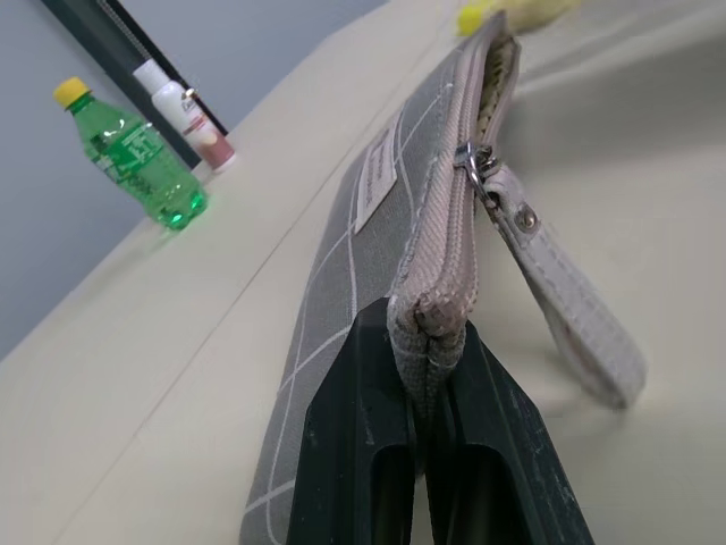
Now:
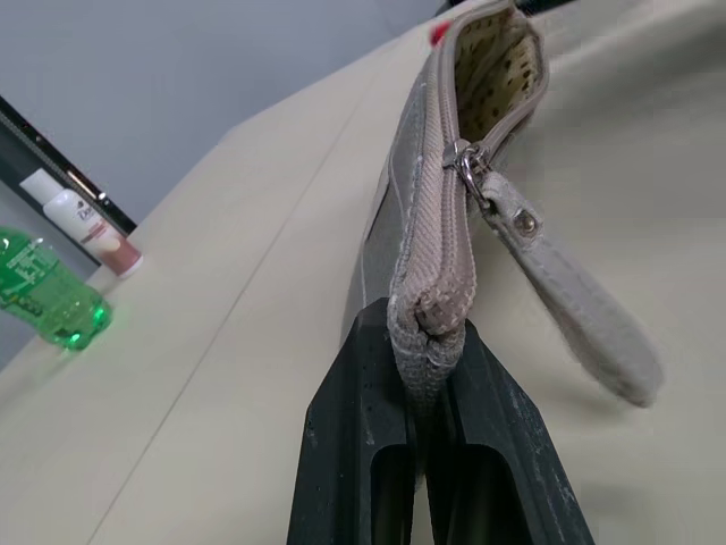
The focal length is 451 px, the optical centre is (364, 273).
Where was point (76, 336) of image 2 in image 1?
[177, 217]
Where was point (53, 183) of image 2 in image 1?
[162, 74]
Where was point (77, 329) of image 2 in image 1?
[178, 210]
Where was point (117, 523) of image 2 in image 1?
[212, 356]
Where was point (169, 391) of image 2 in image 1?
[259, 259]
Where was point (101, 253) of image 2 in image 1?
[200, 146]
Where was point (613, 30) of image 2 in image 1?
out of view
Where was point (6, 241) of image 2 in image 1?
[122, 121]
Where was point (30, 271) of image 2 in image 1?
[140, 151]
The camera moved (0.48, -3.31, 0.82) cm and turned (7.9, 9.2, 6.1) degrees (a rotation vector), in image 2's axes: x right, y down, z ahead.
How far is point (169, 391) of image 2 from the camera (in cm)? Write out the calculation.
In image 1: (259, 259)
Lens distortion: small
Without the rotation = (259, 259) rotated by (-7.9, -9.2, -6.1) degrees = (180, 338)
Shift in y = 338 − 391 = -53 px
Pixels from centre = 338 − 273 = 65 px
Depth = (focal length × move down − pixels from centre × move ahead) / shift = (451 × (-3.31) − 65 × 0.82) / (-53) = (-1492.81 − 53.3) / (-53) = -1546.11 / (-53) = 29.2 cm
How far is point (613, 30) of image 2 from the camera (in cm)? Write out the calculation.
In image 1: out of view, so can't triangulate
Estimated depth ≈ 30.4 cm
